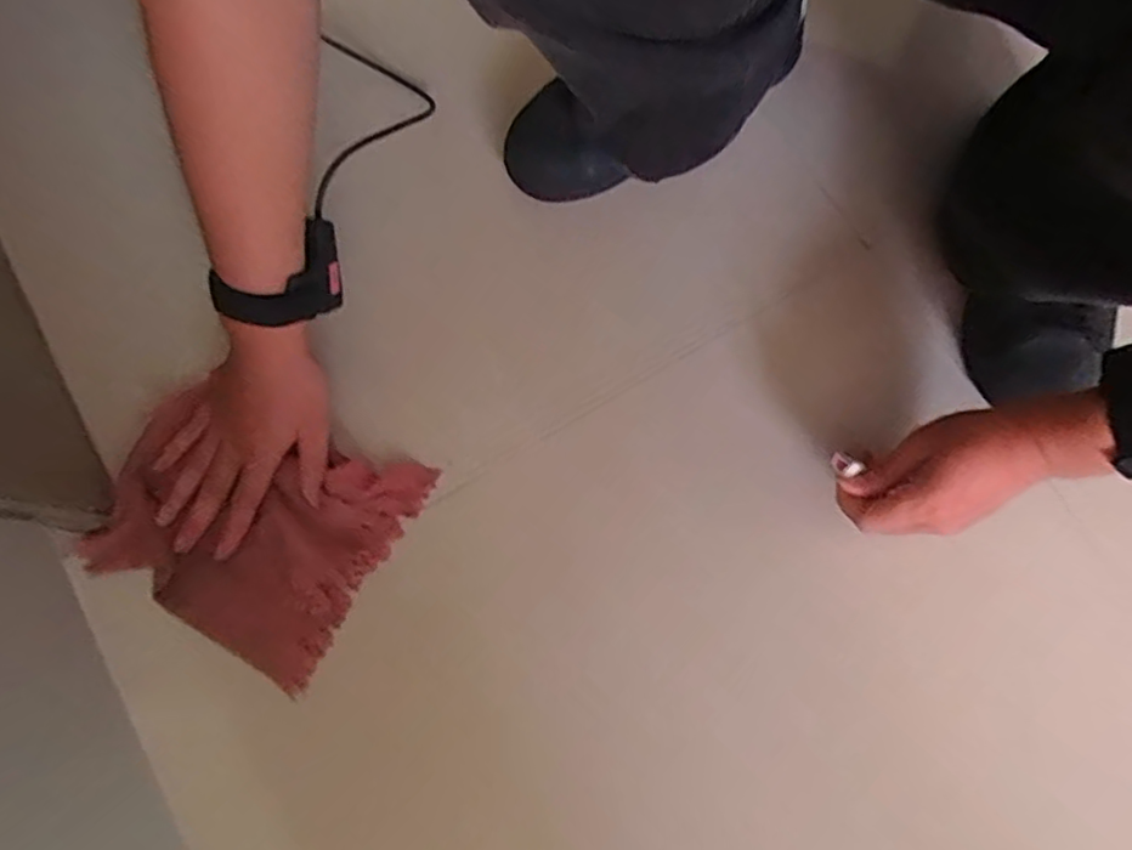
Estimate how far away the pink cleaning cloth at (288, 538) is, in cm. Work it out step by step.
Edges: (153, 411), (389, 557)
Actual size ≈ 21.1 cm
Size in pixels = √((389 − 153)² + (557 − 411)²) = 278 px
Focal length ≈ 730 px
Distance from the camera = focal length × actual size / size in pixels = 730 × 21.1 / 278 = 55.4 cm
